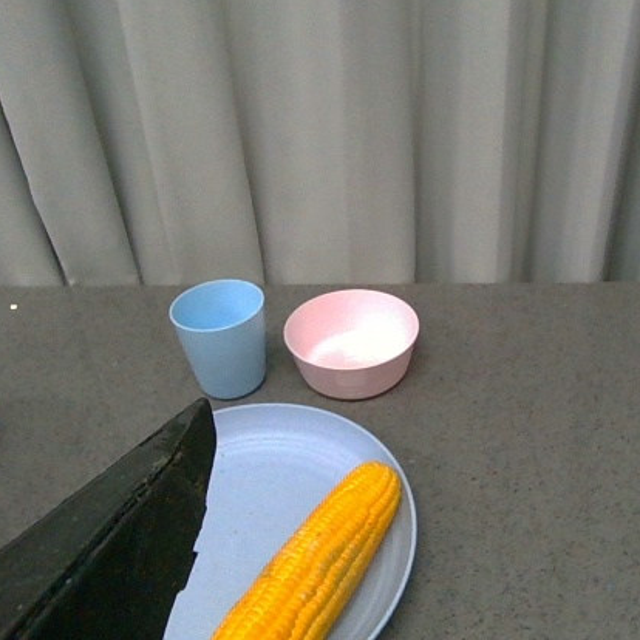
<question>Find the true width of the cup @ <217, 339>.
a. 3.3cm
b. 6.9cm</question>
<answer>b</answer>
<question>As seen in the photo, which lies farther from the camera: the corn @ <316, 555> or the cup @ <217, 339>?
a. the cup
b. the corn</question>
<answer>a</answer>
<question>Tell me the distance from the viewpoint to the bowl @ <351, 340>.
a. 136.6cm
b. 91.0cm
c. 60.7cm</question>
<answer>c</answer>
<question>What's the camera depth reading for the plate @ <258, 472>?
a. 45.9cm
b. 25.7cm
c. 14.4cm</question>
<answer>a</answer>
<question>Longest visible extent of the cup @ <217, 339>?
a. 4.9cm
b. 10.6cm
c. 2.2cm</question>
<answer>b</answer>
